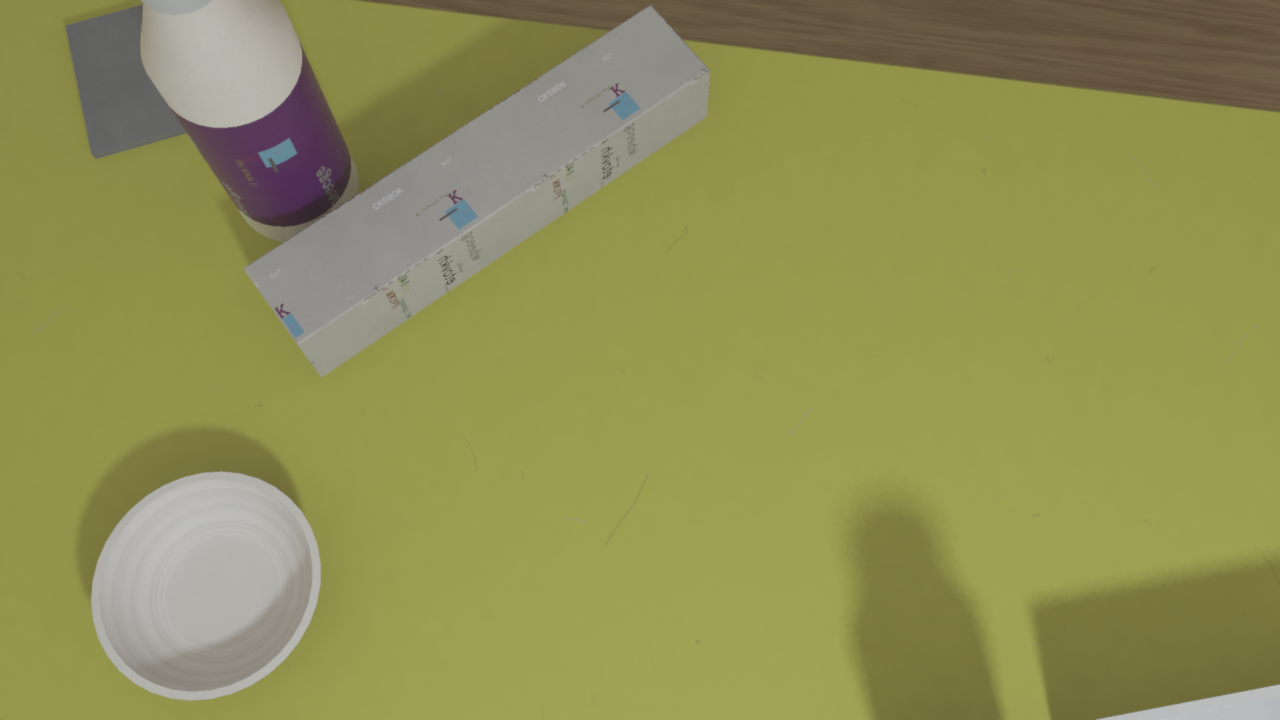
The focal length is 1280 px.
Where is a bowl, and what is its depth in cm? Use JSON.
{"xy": [206, 585], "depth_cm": 48.8}
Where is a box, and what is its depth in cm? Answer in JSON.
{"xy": [482, 190], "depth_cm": 50.6}
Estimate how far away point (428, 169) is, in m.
0.51
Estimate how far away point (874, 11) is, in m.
1.63
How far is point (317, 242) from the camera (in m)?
0.50
